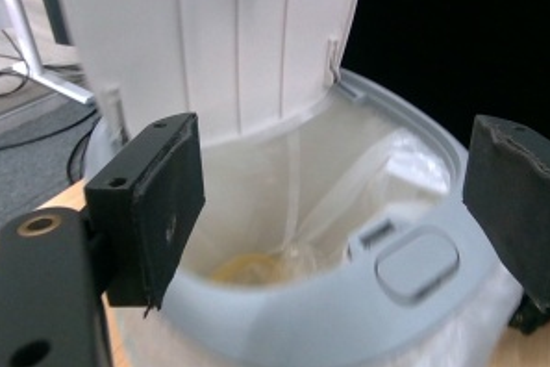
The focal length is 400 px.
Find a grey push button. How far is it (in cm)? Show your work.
Position in the image: (417, 262)
Edges: (407, 245), (430, 290)
Apparent span = sqrt((430 - 407)^2 + (290 - 245)^2) = 51 px
Physical span: about 2.0 cm
Depth = focal length * physical span / apparent span = 400 * 2.0 / 51 = 15.7 cm
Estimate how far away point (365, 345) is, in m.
0.140
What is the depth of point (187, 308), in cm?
14.3
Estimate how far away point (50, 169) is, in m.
1.382
